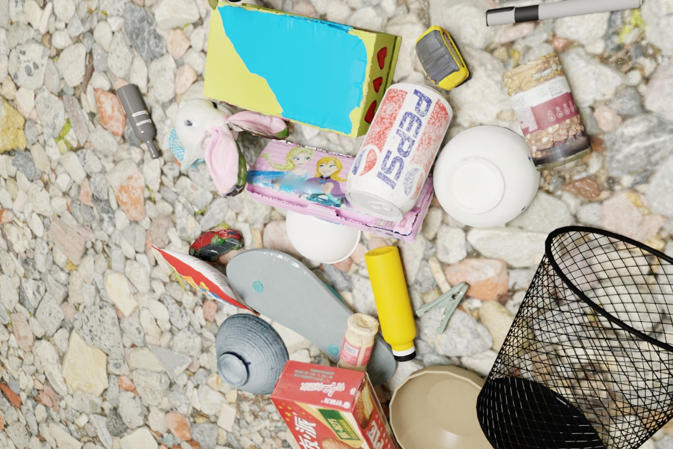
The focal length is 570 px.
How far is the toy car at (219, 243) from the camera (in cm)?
84.0
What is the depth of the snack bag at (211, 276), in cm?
82.3
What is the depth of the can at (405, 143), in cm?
61.8
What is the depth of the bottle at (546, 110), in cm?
57.4
